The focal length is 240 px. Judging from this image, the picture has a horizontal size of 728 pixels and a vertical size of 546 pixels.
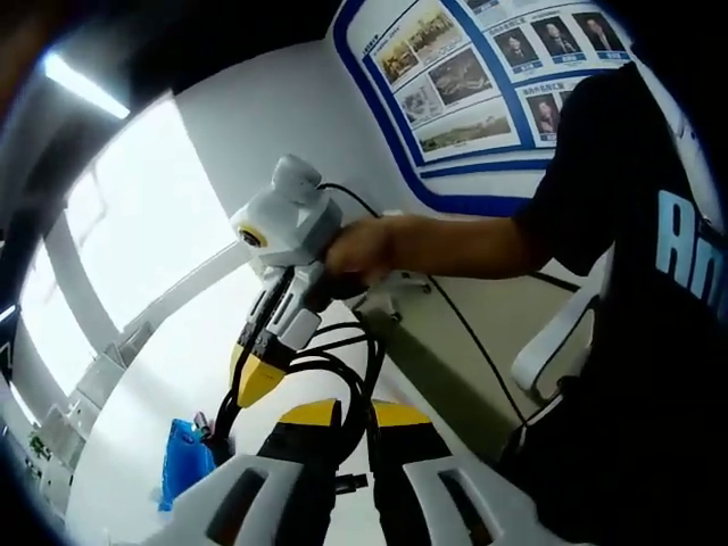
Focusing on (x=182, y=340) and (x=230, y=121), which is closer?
(x=182, y=340)

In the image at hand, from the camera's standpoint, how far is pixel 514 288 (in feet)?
4.328

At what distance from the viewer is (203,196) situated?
64.95 inches

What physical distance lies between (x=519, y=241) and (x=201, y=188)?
223.8 cm

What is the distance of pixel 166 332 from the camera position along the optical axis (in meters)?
0.911

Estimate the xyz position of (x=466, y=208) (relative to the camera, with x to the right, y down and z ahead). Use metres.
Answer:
(0.761, -0.577, 1.532)

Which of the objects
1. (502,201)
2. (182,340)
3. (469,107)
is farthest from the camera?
(502,201)

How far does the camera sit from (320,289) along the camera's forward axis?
0.188 meters

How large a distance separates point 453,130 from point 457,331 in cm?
123.8

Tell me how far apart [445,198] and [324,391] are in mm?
1803

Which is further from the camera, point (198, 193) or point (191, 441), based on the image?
point (198, 193)

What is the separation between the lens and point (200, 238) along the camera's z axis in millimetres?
1760

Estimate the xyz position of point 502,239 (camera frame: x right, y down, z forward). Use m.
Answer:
(0.169, -0.060, 0.248)

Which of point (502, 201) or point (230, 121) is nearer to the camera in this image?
point (502, 201)

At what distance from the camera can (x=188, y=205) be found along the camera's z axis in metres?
1.625

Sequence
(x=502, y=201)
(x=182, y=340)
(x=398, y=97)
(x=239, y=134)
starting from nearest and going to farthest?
(x=182, y=340) → (x=502, y=201) → (x=398, y=97) → (x=239, y=134)

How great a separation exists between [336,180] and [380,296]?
3.502ft

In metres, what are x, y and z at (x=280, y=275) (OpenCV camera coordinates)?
(-0.074, -0.013, 0.214)

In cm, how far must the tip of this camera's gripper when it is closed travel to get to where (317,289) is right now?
8.6

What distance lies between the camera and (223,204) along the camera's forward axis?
171.4cm

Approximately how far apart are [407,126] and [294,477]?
6.566 feet

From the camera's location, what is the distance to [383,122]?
1682 millimetres

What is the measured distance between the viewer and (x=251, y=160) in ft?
5.494

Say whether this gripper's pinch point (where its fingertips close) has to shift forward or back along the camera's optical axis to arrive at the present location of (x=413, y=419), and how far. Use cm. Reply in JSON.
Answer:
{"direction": "back", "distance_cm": 3.4}

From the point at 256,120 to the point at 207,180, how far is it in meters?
0.670

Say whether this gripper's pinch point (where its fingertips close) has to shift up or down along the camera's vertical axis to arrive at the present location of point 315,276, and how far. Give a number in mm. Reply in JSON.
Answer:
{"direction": "up", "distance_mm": 60}

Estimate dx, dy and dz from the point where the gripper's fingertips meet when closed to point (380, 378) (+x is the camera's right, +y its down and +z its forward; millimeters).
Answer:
(22, 36, 100)
